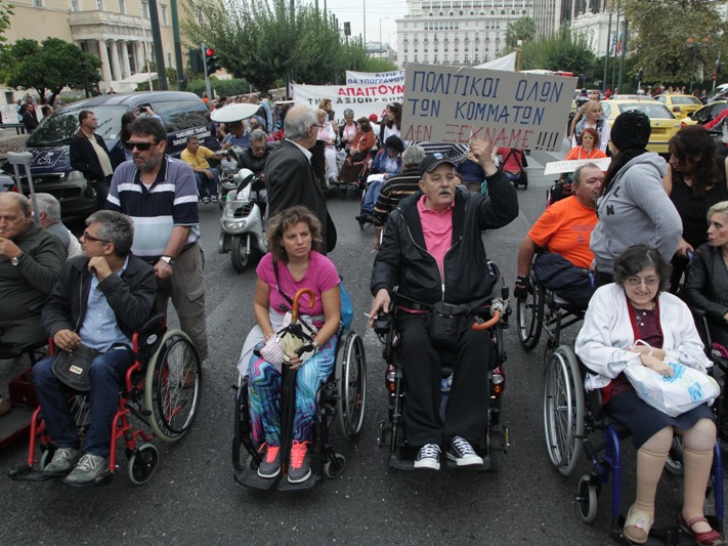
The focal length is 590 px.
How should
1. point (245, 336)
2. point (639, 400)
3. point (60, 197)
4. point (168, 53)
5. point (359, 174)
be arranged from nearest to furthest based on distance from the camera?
point (639, 400) → point (245, 336) → point (60, 197) → point (359, 174) → point (168, 53)

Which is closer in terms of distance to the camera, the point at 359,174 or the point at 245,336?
the point at 245,336

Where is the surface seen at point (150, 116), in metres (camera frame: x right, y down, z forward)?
(-1.49, -1.09, 4.16)

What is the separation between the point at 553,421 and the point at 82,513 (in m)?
2.62

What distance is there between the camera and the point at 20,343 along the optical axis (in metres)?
3.77

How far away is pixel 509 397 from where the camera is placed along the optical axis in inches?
163

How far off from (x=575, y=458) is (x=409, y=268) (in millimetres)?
1440

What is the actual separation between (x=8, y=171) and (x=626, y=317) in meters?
9.45

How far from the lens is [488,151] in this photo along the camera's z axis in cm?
381

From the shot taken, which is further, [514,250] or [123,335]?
[514,250]

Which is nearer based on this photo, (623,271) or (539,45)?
(623,271)

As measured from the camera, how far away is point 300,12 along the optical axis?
28229 mm

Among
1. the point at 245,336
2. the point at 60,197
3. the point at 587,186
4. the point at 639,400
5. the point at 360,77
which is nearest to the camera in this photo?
the point at 639,400

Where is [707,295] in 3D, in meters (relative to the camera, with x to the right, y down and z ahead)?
(2.09, 0.14, 3.56)

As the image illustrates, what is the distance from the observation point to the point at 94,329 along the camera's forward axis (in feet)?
11.4

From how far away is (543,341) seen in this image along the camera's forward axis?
5.16 meters

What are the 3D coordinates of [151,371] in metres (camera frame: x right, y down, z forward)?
(-1.19, 0.55, 3.35)

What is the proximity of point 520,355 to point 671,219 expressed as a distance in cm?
188

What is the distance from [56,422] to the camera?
10.6 feet

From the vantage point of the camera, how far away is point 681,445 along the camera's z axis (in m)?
3.02

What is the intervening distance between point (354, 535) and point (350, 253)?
5228 mm

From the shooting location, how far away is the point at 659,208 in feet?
10.9

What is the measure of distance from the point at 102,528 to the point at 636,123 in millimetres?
3763
